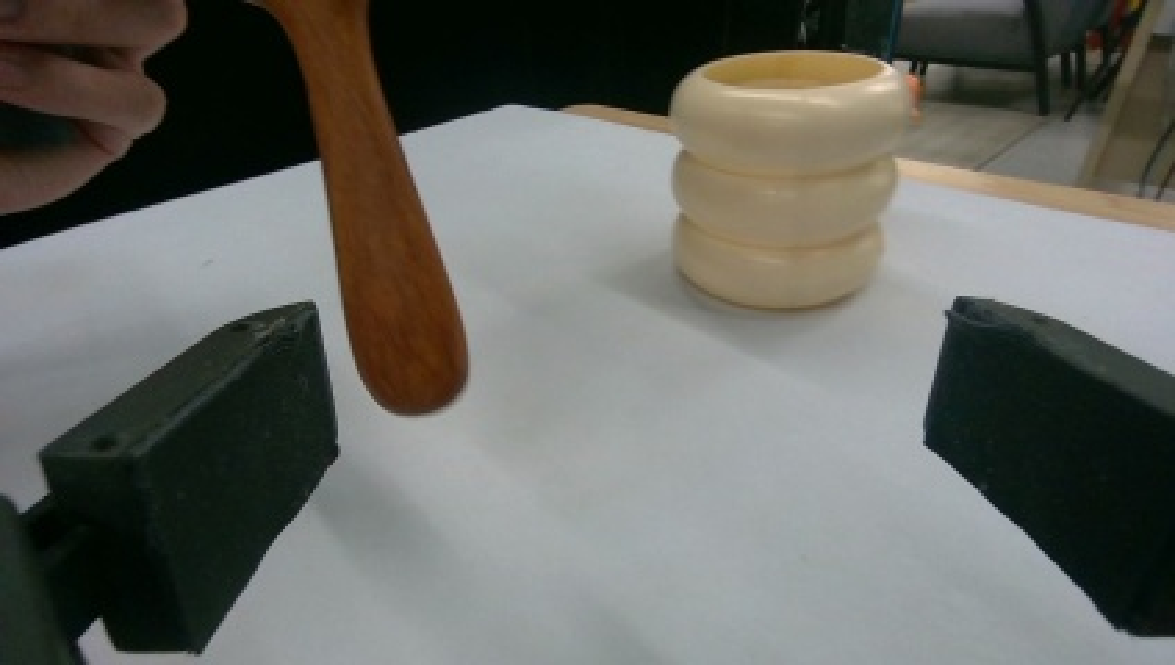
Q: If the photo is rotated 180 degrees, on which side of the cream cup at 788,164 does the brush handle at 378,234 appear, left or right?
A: right
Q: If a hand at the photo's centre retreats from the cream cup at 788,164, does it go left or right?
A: left
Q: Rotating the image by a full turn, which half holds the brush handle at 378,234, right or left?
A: left
